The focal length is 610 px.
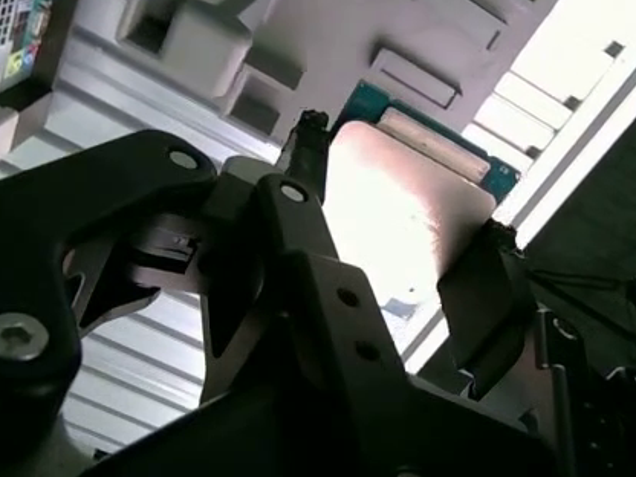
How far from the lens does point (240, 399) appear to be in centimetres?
7.3

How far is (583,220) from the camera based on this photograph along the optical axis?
1.329 metres

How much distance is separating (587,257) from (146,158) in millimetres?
1430

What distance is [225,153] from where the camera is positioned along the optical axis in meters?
0.424

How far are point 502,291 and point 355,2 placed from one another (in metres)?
0.272

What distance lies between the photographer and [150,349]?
523mm

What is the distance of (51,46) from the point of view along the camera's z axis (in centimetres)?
37.7

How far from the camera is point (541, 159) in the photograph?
1.316ft

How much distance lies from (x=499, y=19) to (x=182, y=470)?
34.0 centimetres

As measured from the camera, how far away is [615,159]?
1.250 meters

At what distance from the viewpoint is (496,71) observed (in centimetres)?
36.6

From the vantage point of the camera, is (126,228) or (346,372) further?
(126,228)

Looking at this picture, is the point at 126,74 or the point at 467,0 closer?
the point at 467,0

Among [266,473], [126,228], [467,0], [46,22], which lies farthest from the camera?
[46,22]

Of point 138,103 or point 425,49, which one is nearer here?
point 425,49

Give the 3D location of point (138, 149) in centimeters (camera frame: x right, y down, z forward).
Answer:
(-3.0, -1.5, 10.2)

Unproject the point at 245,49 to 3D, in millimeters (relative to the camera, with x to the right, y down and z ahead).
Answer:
(-28, -75, 242)

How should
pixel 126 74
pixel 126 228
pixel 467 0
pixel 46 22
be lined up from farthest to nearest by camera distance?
pixel 126 74
pixel 46 22
pixel 467 0
pixel 126 228

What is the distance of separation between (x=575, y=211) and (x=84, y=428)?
110.8 cm

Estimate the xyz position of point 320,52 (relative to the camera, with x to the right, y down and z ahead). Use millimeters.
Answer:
(2, -114, 374)

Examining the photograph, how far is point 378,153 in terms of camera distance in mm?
138

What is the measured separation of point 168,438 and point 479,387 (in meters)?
0.075
